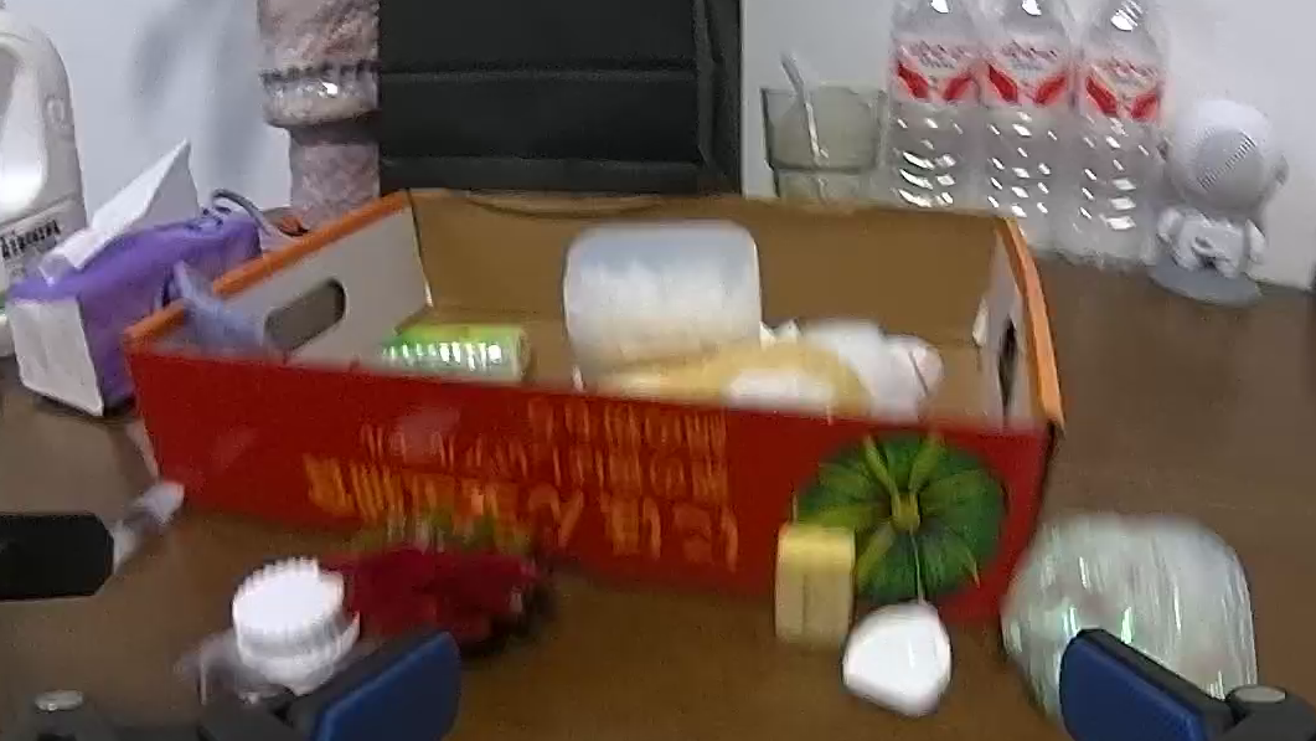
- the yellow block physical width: 22 mm.
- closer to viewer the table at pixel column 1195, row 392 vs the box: The box.
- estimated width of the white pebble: 30 mm.
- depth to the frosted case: 301 mm.
